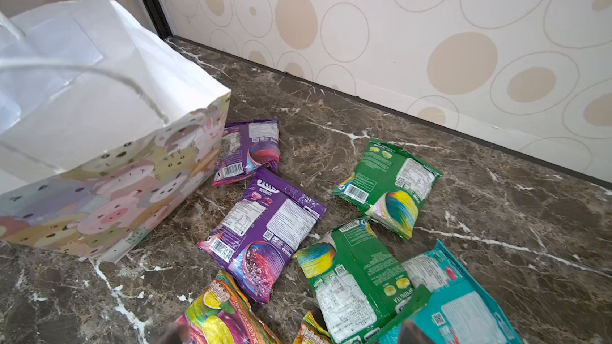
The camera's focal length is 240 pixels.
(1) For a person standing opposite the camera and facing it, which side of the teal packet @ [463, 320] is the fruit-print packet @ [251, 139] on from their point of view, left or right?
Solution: right
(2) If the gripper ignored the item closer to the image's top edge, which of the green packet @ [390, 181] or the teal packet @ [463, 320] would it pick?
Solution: the teal packet
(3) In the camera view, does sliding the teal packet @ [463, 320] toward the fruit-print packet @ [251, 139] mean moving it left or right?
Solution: left
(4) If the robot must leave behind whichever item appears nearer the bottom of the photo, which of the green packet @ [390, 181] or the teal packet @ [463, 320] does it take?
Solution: the green packet
